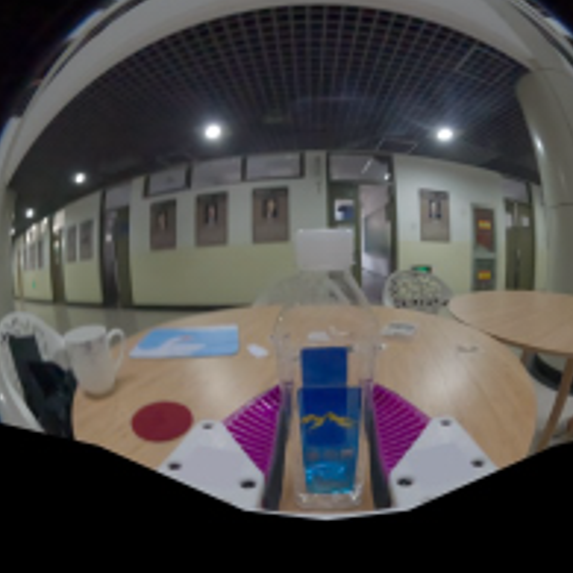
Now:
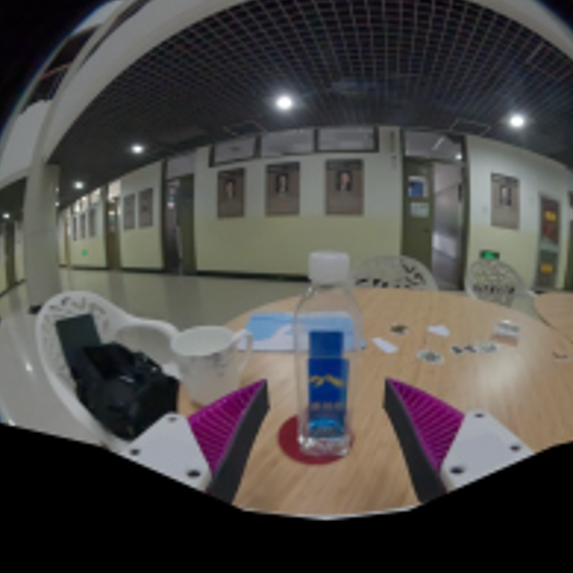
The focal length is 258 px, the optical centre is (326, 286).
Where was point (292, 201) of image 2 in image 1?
[220, 230]
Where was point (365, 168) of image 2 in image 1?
[291, 195]
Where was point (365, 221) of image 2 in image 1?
[292, 247]
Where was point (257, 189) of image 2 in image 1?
[187, 220]
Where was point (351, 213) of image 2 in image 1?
[277, 239]
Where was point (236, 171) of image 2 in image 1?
[168, 203]
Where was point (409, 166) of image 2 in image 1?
[335, 189]
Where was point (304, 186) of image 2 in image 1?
[232, 215]
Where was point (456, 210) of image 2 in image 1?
[385, 229]
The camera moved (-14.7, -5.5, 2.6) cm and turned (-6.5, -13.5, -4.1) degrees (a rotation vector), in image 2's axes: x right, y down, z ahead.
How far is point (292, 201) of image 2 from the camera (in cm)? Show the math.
Same point in image 1: (220, 230)
Lens distortion: too large to triangulate
Estimated depth ~ 414.3 cm
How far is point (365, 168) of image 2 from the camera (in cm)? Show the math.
Same point in image 1: (291, 195)
Lens distortion: too large to triangulate
Estimated depth ~ 373.8 cm
